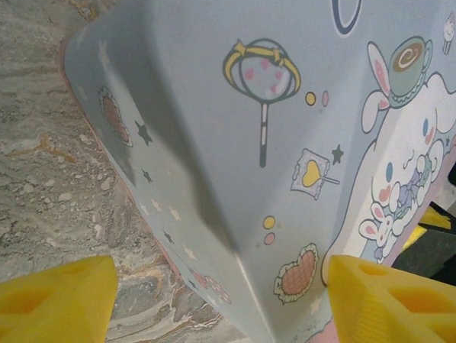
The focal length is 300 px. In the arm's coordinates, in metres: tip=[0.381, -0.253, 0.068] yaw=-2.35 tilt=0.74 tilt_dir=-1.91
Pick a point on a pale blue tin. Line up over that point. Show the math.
Pale blue tin: pixel (219, 128)
Spot straight below the gripper: (219, 272)
Error right in the picture ~ -0.020 m
Error up in the picture ~ 0.045 m
Picture right, in the arm's axes = (cos(yaw), sin(yaw)) = (cos(-2.35), sin(-2.35)) = (-0.703, -0.711)
Picture up, in the arm's axes = (-sin(yaw), cos(yaw)) = (0.711, -0.703)
Move = error right * picture right + error up * picture up = -0.020 * (-0.703, -0.711) + 0.045 * (0.711, -0.703) = (0.046, -0.017) m
New position = tip + move = (0.381, -0.253) + (0.046, -0.017) = (0.427, -0.270) m
Length of the move = sqrt(0.046**2 + (-0.017)**2) = 0.049 m
Already lined up (within 0.02 m)? 0.049 >= 0.02, so no
